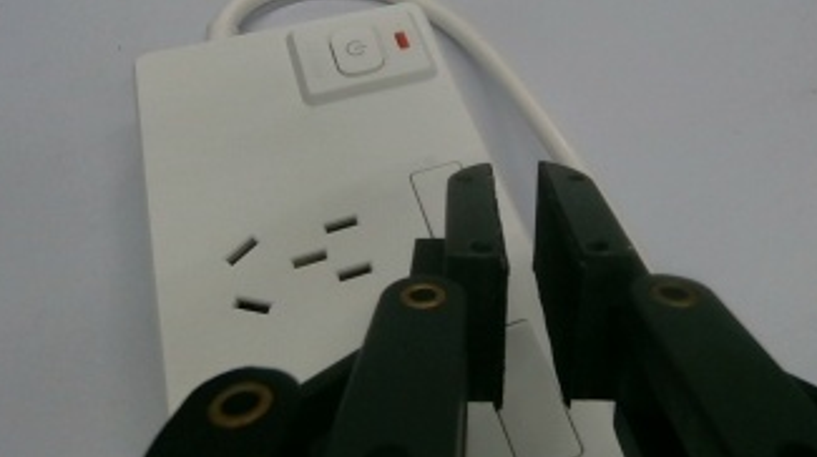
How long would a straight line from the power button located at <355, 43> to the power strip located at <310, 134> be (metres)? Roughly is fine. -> 0.03 metres
